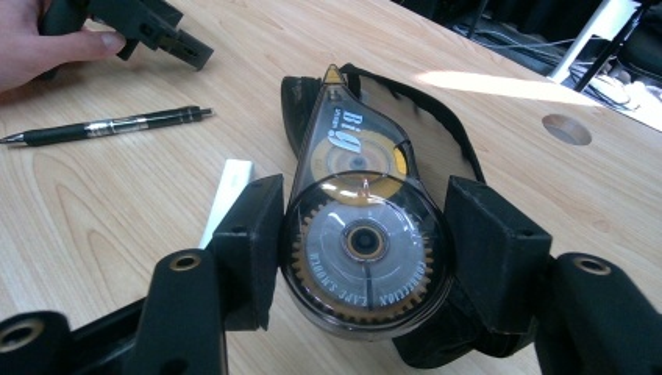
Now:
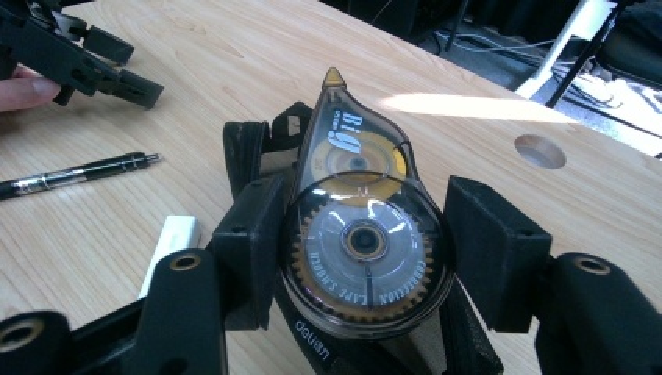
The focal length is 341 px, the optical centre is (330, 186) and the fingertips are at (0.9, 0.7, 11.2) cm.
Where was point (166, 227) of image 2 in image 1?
[226, 168]
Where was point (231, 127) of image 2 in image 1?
[289, 81]
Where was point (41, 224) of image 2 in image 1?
[110, 163]
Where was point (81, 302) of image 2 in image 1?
[152, 230]
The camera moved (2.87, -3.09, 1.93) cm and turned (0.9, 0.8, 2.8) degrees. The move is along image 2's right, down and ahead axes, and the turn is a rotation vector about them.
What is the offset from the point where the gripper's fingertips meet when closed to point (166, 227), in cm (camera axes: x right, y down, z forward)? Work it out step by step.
Match in image 1: (226, 168)
Lens distortion: small
Corrected for the turn = (226, 168) rotated by (-0.9, -0.8, -2.8) degrees = (220, 179)
Shift in x = 220 - 166 = 54 px
Pixels from centre = 220 - 330 = -110 px
Depth = (focal length * move right - pixels from centre * move ahead) / shift = (341 * 2.87 - (-110) * 1.93) / 54 = (978.67 - (-212.3)) / 54 = 1190.97 / 54 = 22.1 cm
Right of the camera = (x - centre x) * depth / focal length = (166 - 330) * 22.1 / 341 = -10.6 cm
Down from the camera = (y - centre y) * depth / focal length = (227 - 186) * 22.1 / 341 = 2.7 cm
Offset = (right, down, depth) - fingertips = (-10.6, 2.7, 22.1) - (0.9, 0.7, 11.2) = (-11.5, 2.0, 10.9) cm
If I closed now, would that point be between the fingertips? no
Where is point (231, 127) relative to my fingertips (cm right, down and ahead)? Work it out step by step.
Match in image 1: (289, 81)
Lens distortion: small
Corrected for the turn = (289, 81) rotated by (-0.9, -0.8, -2.8) degrees = (279, 89)
Shift in x = 279 - 231 = 48 px
Pixels from centre = 279 - 330 = -51 px
Depth = (focal length * move right - pixels from centre * move ahead) / shift = (341 * 2.87 - (-51) * 1.93) / 48 = (978.67 - (-98.43)) / 48 = 1077.1 / 48 = 22.4 cm
Right of the camera = (x - centre x) * depth / focal length = (231 - 330) * 22.4 / 341 = -6.5 cm
Down from the camera = (y - centre y) * depth / focal length = (127 - 186) * 22.4 / 341 = -3.9 cm
Offset = (right, down, depth) - fingertips = (-6.5, -3.9, 22.4) - (0.9, 0.7, 11.2) = (-7.4, -4.6, 11.2) cm
If I closed now, would that point be between the fingertips? no
